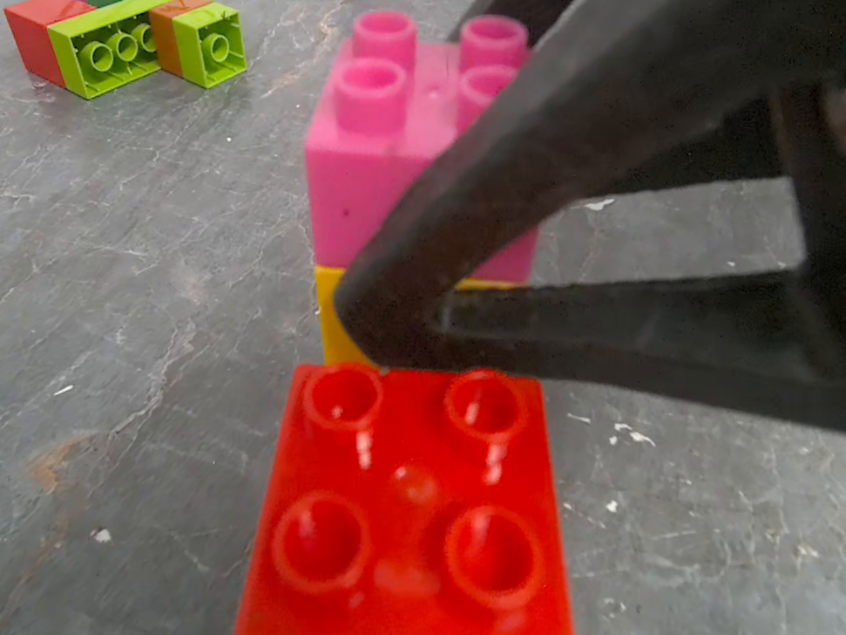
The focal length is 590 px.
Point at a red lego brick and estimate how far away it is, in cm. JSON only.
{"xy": [414, 567], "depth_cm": 5.9}
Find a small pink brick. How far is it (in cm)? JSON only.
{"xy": [495, 36], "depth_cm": 8.6}
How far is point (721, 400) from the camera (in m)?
0.074
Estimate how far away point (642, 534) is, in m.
0.163
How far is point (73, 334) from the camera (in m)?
0.204
